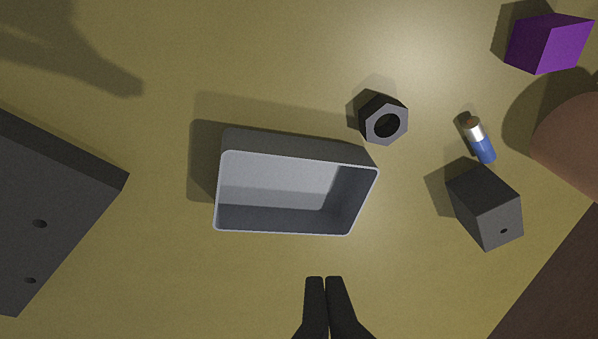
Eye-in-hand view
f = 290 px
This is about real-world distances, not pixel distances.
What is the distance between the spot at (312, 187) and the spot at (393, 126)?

85 mm.

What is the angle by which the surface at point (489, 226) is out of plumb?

90 degrees.

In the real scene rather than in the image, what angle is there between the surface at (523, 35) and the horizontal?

90 degrees.

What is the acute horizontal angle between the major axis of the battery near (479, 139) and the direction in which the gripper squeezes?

51 degrees.

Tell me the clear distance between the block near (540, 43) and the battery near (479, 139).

42 mm.

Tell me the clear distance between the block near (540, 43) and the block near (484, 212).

97 mm.

